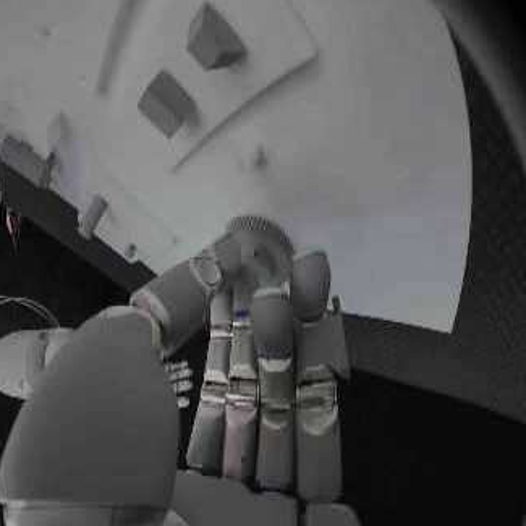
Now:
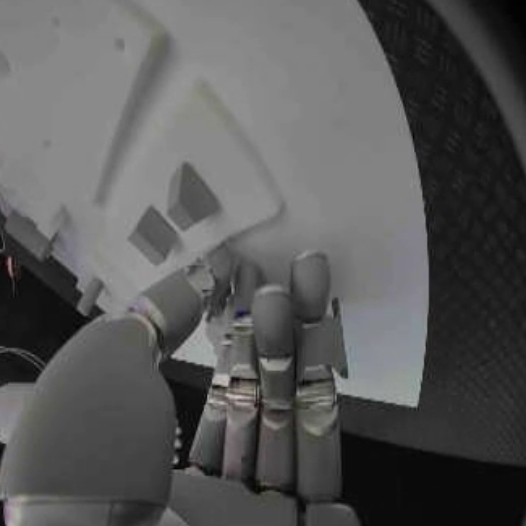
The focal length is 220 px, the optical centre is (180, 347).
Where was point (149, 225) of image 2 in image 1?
[161, 88]
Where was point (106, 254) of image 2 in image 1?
[109, 163]
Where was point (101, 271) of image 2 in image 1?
[103, 186]
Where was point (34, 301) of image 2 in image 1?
[36, 255]
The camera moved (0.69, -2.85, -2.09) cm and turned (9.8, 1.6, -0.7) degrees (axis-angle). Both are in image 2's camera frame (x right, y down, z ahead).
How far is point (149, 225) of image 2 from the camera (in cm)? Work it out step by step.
Same point in image 1: (161, 88)
Lens distortion: too large to triangulate
Depth ≈ 10.6 cm
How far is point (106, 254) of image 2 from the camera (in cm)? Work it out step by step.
Same point in image 1: (109, 163)
Lens distortion: too large to triangulate
Depth ≈ 20.1 cm
